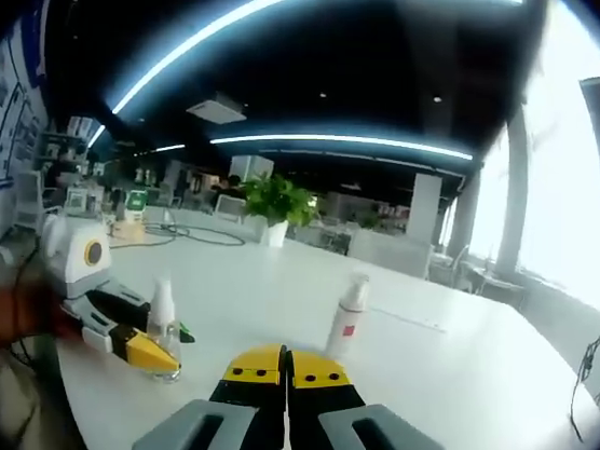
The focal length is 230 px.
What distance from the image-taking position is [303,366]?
7.9cm

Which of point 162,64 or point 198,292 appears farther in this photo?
point 162,64

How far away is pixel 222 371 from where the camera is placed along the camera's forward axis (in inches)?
8.22

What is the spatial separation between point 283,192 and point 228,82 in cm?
281.6

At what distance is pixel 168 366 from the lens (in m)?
0.14

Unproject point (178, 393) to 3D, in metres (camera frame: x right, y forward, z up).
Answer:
(-0.117, 0.154, -0.162)

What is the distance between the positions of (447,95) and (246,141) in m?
3.89

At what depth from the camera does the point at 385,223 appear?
4.56m

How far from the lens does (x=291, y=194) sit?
94.6 cm

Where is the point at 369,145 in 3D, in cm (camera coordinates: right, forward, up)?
(128.1, 392.0, 147.6)

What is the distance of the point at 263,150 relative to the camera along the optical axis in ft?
15.79

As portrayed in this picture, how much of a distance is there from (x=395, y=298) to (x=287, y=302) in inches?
13.68

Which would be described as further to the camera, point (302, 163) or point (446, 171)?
point (302, 163)

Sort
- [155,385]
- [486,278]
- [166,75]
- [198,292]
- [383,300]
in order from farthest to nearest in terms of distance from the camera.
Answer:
[166,75], [486,278], [383,300], [198,292], [155,385]

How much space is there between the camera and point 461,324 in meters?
0.46

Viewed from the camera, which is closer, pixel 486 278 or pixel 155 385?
pixel 155 385

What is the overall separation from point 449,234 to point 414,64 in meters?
3.63

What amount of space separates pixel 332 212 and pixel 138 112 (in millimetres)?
4655

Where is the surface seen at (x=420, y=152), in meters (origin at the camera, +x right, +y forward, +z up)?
(2.178, 3.616, 1.331)

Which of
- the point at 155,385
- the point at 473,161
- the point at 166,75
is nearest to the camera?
the point at 155,385

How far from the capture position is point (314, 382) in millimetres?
69

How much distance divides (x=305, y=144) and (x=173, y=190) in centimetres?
300.4

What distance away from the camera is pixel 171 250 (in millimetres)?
609
